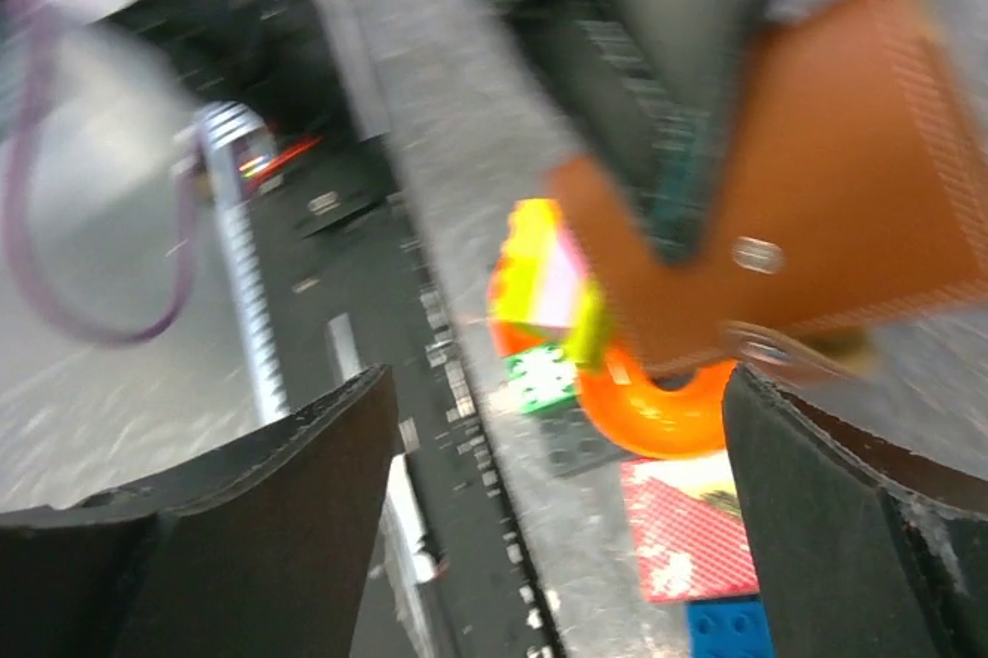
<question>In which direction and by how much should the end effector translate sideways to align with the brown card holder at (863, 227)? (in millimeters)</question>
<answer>70 right</answer>
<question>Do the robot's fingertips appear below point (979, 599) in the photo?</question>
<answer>no</answer>
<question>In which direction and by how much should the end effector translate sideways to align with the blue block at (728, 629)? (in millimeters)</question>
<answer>73 right</answer>
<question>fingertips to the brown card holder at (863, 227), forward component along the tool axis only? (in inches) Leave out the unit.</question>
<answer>1.0</answer>
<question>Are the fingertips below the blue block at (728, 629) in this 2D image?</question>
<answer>no</answer>
